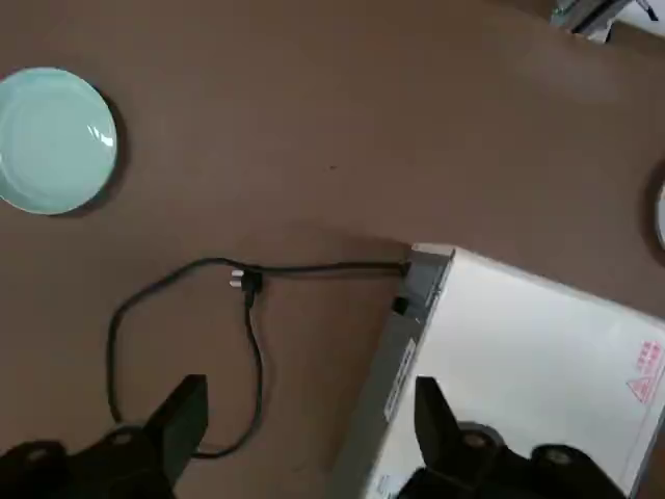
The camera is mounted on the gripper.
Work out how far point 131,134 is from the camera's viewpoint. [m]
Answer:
About 0.527 metres.
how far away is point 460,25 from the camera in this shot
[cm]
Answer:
About 51.1 centimetres.
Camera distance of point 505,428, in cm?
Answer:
About 31.6 centimetres.
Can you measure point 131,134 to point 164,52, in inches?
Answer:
About 4.6 inches.
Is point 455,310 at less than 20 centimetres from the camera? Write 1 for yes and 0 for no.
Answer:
0
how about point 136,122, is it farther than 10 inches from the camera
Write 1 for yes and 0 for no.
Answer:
1
